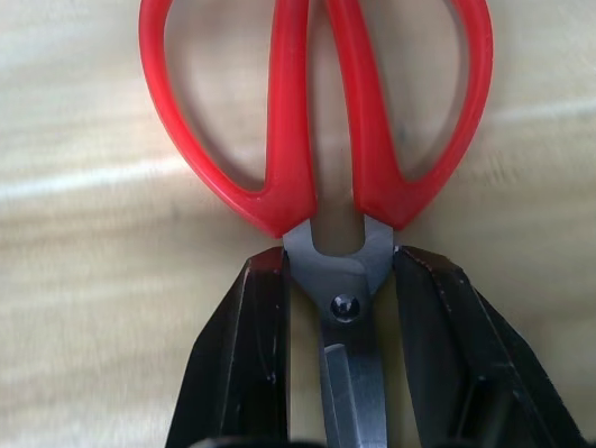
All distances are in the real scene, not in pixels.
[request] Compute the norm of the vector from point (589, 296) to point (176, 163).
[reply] ~4.4 inches
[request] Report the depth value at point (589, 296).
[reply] ~4.3 inches
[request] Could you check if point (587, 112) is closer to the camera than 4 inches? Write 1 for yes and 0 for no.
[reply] 0
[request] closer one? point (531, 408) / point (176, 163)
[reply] point (531, 408)
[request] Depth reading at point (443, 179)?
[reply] ~4.3 inches
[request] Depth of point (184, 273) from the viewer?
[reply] ~4.3 inches
